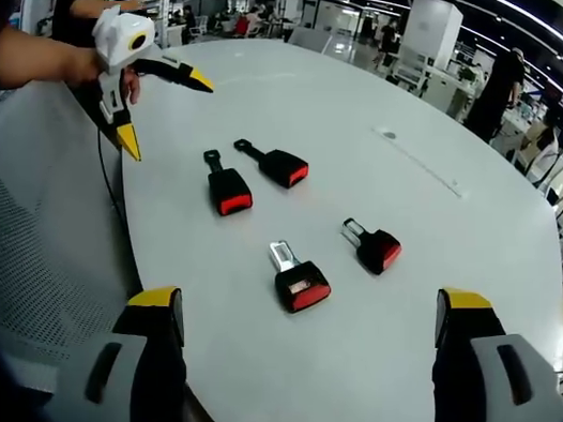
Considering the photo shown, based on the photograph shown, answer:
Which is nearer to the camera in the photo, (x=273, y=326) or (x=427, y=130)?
(x=273, y=326)

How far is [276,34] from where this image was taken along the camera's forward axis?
3.991 meters

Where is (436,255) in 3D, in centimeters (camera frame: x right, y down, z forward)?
(25.3, 7.8, 30.8)

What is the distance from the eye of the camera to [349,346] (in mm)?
212

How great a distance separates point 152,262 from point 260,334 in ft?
0.526

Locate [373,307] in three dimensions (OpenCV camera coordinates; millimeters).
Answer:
(110, 122, 246)

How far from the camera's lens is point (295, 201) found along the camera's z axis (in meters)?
0.356

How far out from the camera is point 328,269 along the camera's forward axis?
280 millimetres

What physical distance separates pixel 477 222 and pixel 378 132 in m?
0.371

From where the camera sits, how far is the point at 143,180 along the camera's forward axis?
34.9 centimetres

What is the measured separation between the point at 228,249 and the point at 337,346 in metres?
0.177

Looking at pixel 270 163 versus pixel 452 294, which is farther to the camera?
pixel 270 163

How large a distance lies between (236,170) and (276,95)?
1.344 ft

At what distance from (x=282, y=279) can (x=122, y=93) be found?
313mm

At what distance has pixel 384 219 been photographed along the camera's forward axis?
0.352 meters

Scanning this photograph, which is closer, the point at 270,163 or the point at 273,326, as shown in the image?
the point at 273,326

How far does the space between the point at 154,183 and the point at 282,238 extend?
238mm

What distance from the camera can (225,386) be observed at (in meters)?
0.172

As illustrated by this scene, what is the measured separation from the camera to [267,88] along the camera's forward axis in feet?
2.206

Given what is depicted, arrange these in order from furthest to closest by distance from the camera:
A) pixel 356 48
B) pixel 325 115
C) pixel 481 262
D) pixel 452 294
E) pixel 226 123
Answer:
1. pixel 356 48
2. pixel 325 115
3. pixel 226 123
4. pixel 481 262
5. pixel 452 294

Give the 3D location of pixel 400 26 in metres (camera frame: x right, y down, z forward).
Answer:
(2.687, -4.278, 3.393)

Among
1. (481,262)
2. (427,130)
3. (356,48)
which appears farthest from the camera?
(356,48)

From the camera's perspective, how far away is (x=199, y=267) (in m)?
0.261
